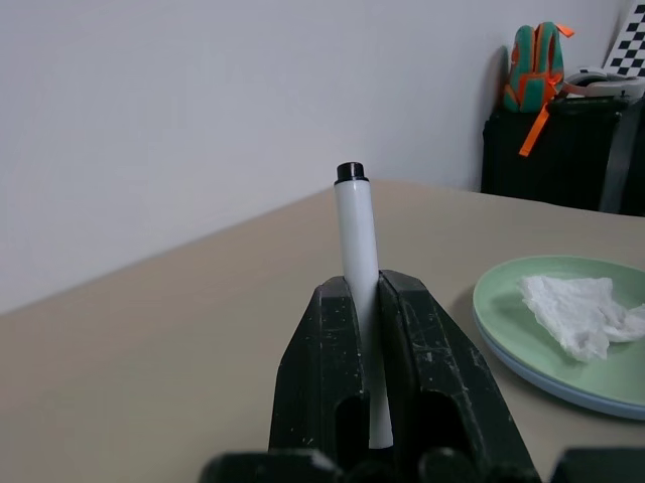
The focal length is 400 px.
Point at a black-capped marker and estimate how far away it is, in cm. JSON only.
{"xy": [357, 277], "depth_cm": 8.9}
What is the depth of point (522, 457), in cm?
5.7
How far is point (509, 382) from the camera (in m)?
0.280
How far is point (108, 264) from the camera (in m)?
0.507
